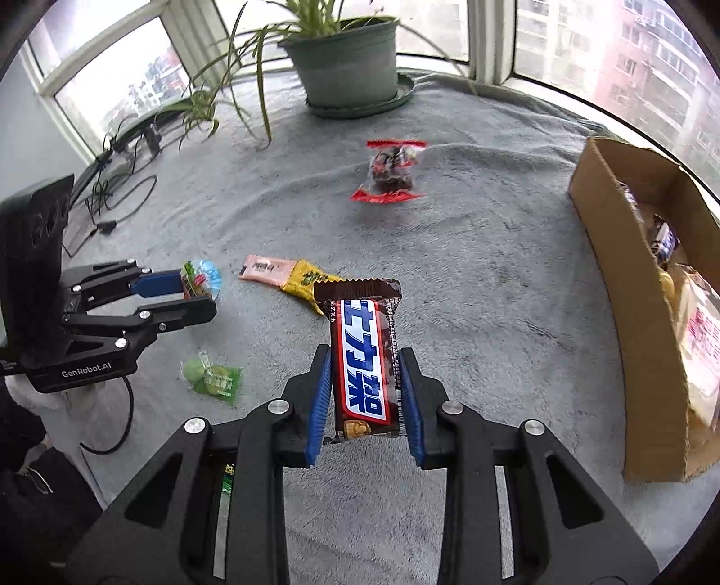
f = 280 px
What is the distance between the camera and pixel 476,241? 18.3 cm
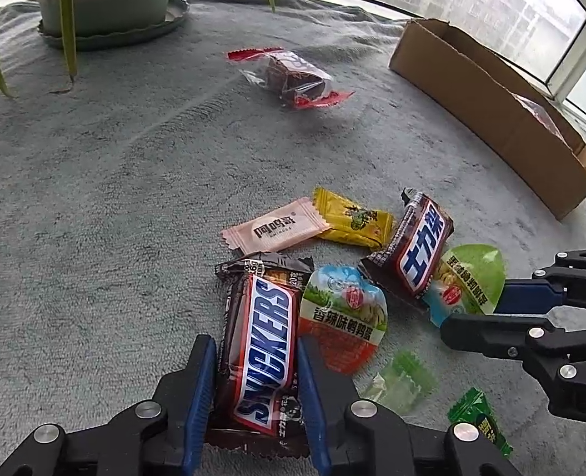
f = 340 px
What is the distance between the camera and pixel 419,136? 25.4 cm
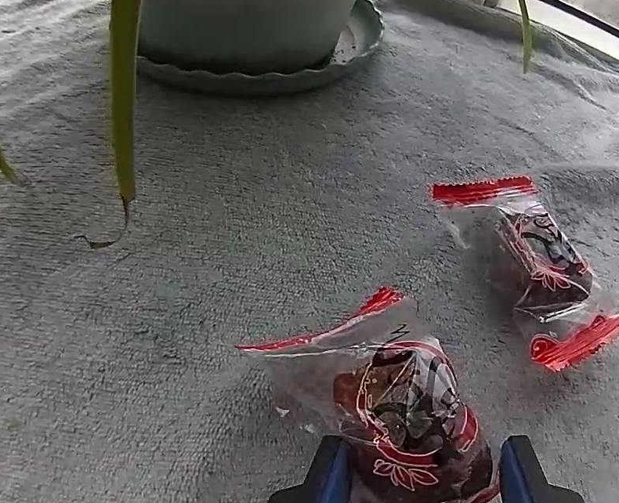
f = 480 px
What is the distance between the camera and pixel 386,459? 9.6 cm
